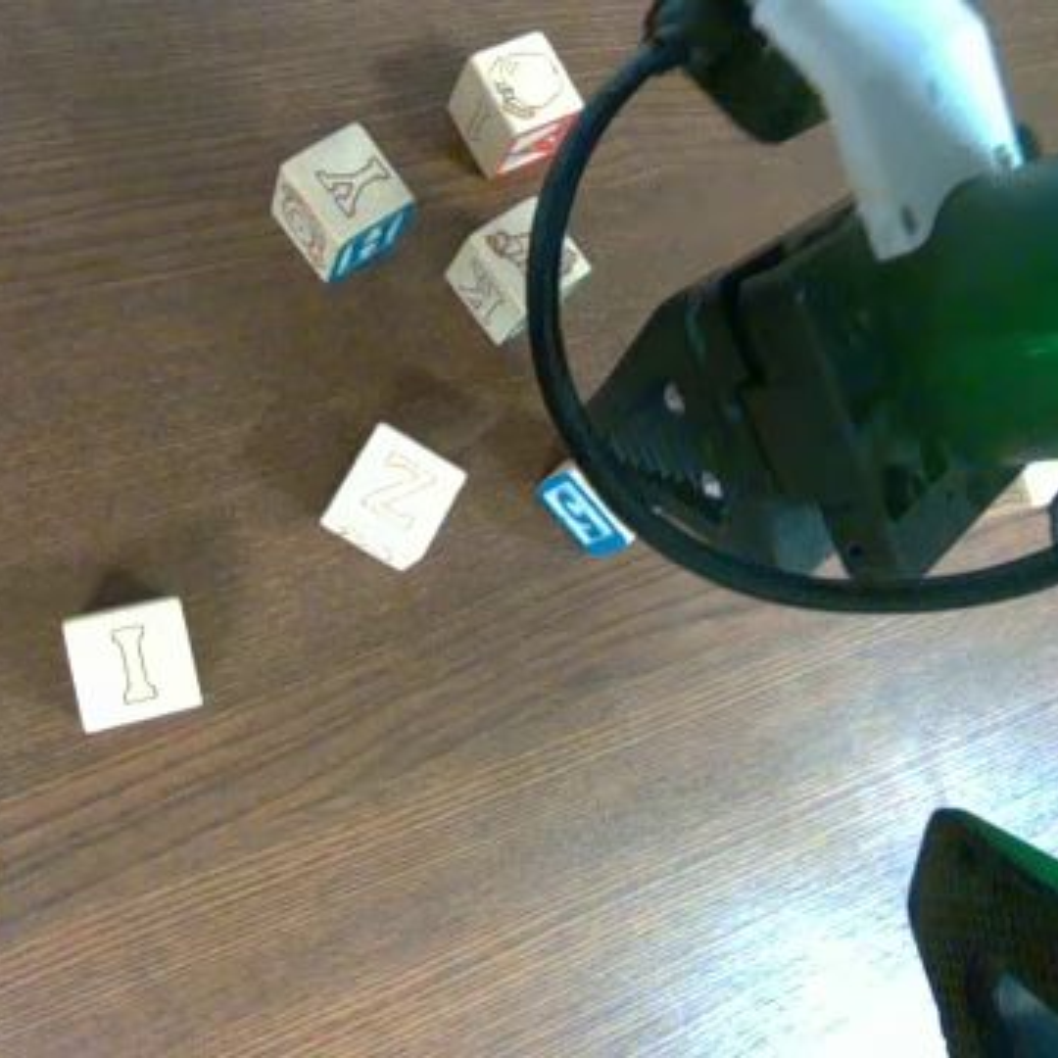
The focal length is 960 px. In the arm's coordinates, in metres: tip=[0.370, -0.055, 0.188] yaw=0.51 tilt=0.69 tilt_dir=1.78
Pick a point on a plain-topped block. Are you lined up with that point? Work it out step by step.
Plain-topped block: pixel (518, 101)
Spot straight below the gripper: (289, 773)
Offset right in the image ~ 0.063 m
Offset up in the image ~ 0.213 m
Image right, in the arm's axes = (cos(yaw), sin(yaw)) = (cos(0.51), sin(0.51)) = (0.873, 0.488)
Image up, in the arm's axes = (-sin(yaw), cos(yaw)) = (-0.488, 0.873)
Move = offset right * image right + offset up * image up = 0.063 * (0.873, 0.488) + 0.213 * (-0.488, 0.873) = (-0.049, 0.217) m
New position = tip + move = (0.370, -0.055) + (-0.049, 0.217) = (0.321, 0.162) m
Length of the move = sqrt((-0.049)**2 + 0.217**2) = 0.222 m
Lined up (within 0.02 m)? 0.222 >= 0.02, so no
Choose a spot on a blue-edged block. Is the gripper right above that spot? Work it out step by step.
Blue-edged block: pixel (556, 489)
Spot straight below the gripper: (289, 773)
Offset right in the image ~ 0.081 m
Offset up in the image ~ 0.089 m
Image right, in the arm's axes = (cos(yaw), sin(yaw)) = (cos(0.51), sin(0.51)) = (0.873, 0.488)
Image up, in the arm's axes = (-sin(yaw), cos(yaw)) = (-0.488, 0.873)
Move = offset right * image right + offset up * image up = 0.081 * (0.873, 0.488) + 0.089 * (-0.488, 0.873) = (0.027, 0.117) m
New position = tip + move = (0.370, -0.055) + (0.027, 0.117) = (0.397, 0.062) m
Length of the move = sqrt(0.027**2 + 0.117**2) = 0.120 m
Lined up (within 0.02 m)? 0.120 >= 0.02, so no
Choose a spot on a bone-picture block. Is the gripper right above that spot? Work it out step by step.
Bone-picture block: pixel (127, 645)
Spot straight below the gripper: (289, 773)
Offset right in the image ~ -0.046 m
Offset up in the image ~ 0.035 m
Image right, in the arm's axes = (cos(yaw), sin(yaw)) = (cos(0.51), sin(0.51)) = (0.873, 0.488)
Image up, in the arm's axes = (-sin(yaw), cos(yaw)) = (-0.488, 0.873)
Move = offset right * image right + offset up * image up = -0.046 * (0.873, 0.488) + 0.035 * (-0.488, 0.873) = (-0.057, 0.008) m
New position = tip + move = (0.370, -0.055) + (-0.057, 0.008) = (0.313, -0.047) m
Length of the move = sqrt((-0.057)**2 + 0.008**2) = 0.058 m
Lined up (within 0.02 m)? 0.058 >= 0.02, so no
